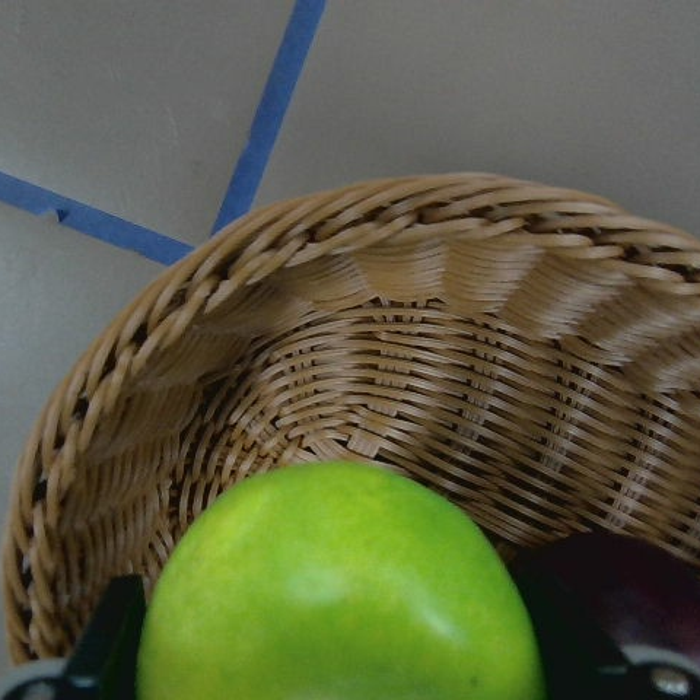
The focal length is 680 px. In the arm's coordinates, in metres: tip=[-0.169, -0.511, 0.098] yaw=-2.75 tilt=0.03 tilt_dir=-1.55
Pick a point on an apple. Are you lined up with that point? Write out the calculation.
Apple: pixel (334, 579)
Going straight down, the gripper lands at: (327, 594)
Error right in the picture ≈ 0.001 m
Error up in the picture ≈ 0.009 m
Picture right, in the arm's axes = (cos(yaw), sin(yaw)) = (cos(-2.75), sin(-2.75)) = (-0.924, -0.382)
Picture up, in the arm's axes = (-sin(yaw), cos(yaw)) = (0.382, -0.924)
Move = error right × picture right + error up × picture up = 0.001 × (-0.924, -0.382) + 0.009 × (0.382, -0.924) = (0.003, -0.009) m
Goal = tip + move = (-0.169, -0.511) + (0.003, -0.009) = (-0.166, -0.520) m
Distance to move = √(0.003² + (-0.009)²) = 0.009 m
Lined up (within 0.02 m)? 0.009 < 0.02, so yes
